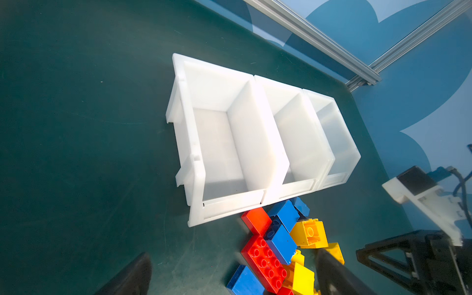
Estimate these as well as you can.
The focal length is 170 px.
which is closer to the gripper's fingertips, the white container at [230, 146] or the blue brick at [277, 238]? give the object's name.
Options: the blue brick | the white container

the blue brick

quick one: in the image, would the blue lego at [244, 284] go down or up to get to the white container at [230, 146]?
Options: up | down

up

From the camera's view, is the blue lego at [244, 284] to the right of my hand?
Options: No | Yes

Yes

